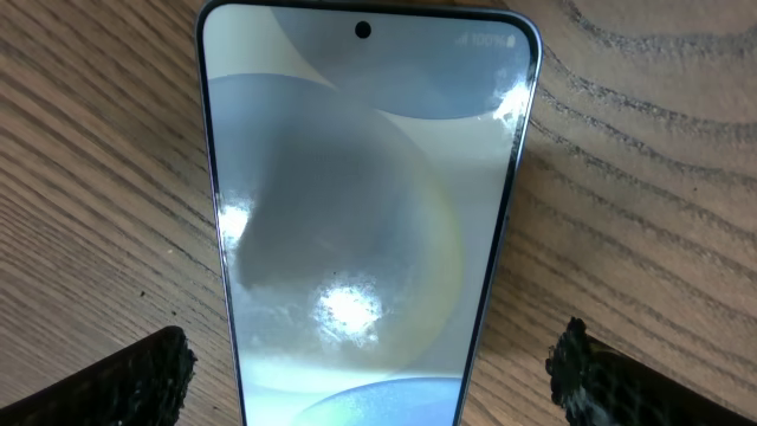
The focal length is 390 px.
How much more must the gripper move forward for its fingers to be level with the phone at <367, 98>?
About 0.018 metres, forward only.
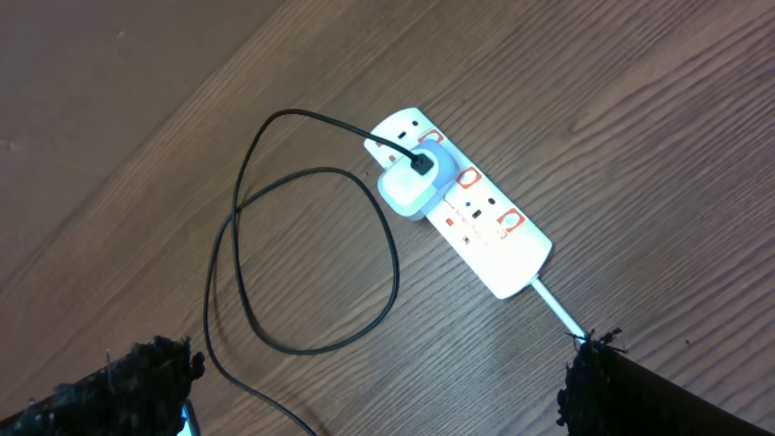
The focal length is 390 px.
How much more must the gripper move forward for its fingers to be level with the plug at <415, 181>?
About 0.247 metres, forward only.
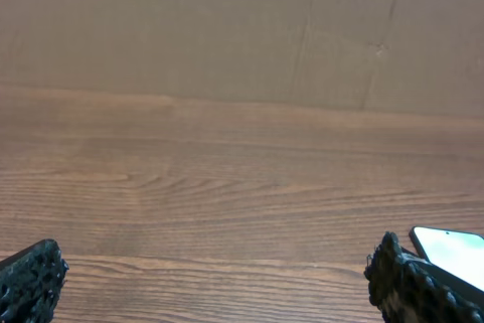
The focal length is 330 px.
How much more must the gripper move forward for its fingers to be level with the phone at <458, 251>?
About 0.172 metres, forward only.
